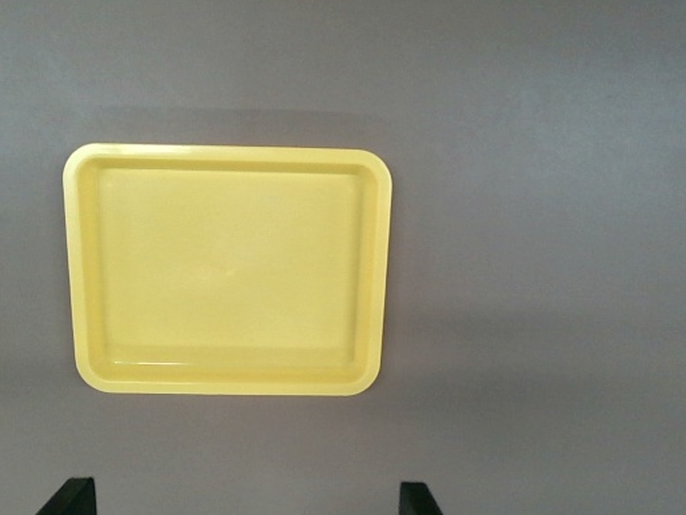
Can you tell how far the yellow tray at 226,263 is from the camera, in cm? 56.8 cm.
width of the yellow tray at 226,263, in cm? 33.2 cm.
